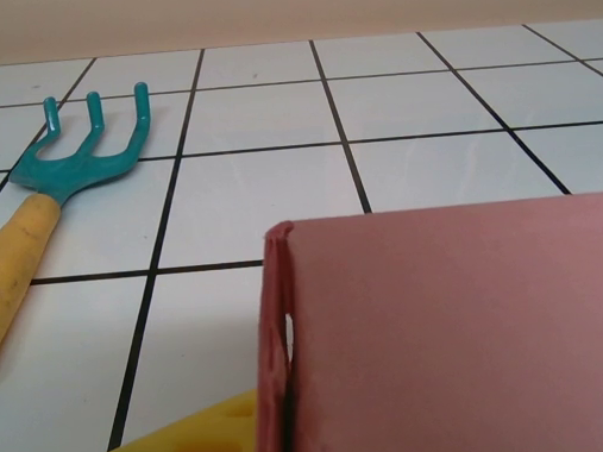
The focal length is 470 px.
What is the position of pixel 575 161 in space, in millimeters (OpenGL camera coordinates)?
(148, 35, -258)

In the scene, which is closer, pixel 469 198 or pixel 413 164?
pixel 469 198

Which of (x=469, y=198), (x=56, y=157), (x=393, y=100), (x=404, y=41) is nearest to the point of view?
(x=469, y=198)

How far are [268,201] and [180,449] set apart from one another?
178 millimetres

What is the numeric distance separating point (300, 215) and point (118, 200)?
0.098 m

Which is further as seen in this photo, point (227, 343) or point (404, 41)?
point (404, 41)

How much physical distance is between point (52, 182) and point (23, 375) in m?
0.121

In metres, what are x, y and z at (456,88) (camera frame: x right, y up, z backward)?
(0.110, 0.098, -0.339)

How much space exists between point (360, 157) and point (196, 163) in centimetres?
9.4

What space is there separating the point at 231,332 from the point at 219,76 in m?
0.263

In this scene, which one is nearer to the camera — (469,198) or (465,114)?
(469,198)

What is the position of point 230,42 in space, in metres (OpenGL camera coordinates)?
(-0.070, 0.179, -0.461)

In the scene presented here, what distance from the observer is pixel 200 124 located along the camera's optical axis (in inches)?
12.30

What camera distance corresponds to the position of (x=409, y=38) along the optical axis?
43.2 cm

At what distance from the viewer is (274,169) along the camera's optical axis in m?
0.264

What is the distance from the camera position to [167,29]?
0.455m

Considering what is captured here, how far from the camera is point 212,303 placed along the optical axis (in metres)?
0.186

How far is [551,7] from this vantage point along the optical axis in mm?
478

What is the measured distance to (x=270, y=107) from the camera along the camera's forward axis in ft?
1.076

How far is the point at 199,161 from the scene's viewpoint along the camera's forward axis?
10.79 inches

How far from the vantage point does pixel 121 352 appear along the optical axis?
168 millimetres

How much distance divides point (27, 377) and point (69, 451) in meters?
0.037

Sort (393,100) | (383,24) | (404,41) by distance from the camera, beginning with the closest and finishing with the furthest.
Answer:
1. (393,100)
2. (404,41)
3. (383,24)
